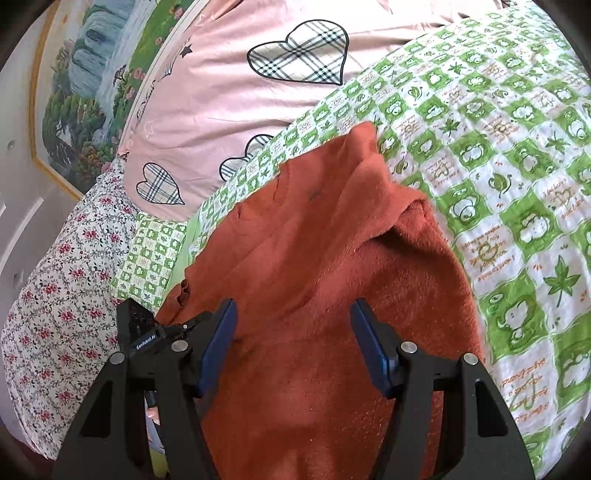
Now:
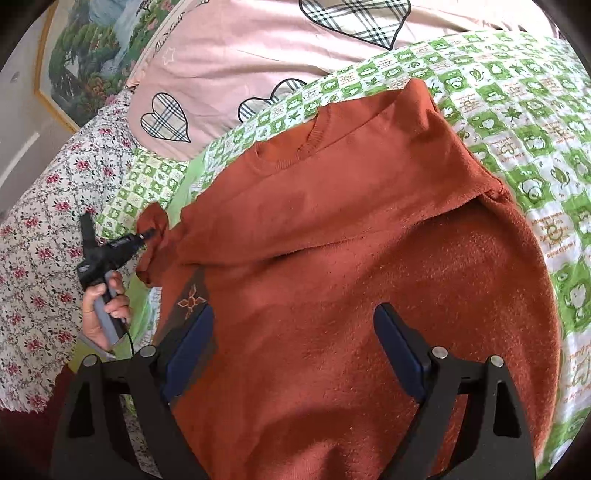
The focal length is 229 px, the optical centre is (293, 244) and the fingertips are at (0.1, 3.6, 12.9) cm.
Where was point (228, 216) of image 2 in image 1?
[222, 275]
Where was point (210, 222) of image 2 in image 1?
[208, 280]
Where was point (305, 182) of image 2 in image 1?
[274, 241]
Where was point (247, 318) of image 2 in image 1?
[241, 357]
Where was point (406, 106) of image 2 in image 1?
[348, 152]
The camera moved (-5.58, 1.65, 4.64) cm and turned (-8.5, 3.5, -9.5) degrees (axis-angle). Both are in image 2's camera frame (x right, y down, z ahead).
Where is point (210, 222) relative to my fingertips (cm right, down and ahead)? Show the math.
Match in image 1: (208, 280)
Lens distortion: too large to triangulate
Depth by eye ≈ 33.9 cm
Right of the camera ≈ -12.9 cm
Down from the camera ≈ -3.4 cm
From the fingertips = (right, down, depth) - fingertips = (-12.9, -3.4, 33.9) - (0.1, 3.6, 12.9) = (-13.0, -7.0, 21.0) cm
Between the fingers? no
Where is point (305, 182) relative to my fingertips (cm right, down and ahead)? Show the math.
Match in image 1: (274, 241)
Lens distortion: small
Corrected for the turn = (274, 241) rotated by (8.5, -3.5, 9.5) degrees = (263, 202)
Disparity in x = 263 - 305 = -42 px
Pixels from centre = 263 - 293 = -30 px
Depth = (focal length × move right - pixels from centre × move ahead) / disparity = (229 × (-5.58) - (-30) × 4.64) / (-42) = (-1277.82 - (-139.2)) / (-42) = -1138.62 / (-42) = 27.1 cm
Right of the camera ≈ 1.5 cm
Down from the camera ≈ -7.6 cm
From the fingertips = (right, down, depth) - fingertips = (1.5, -7.6, 27.1) - (0.1, 3.6, 12.9) = (1.4, -11.2, 14.2) cm
Between the fingers? no
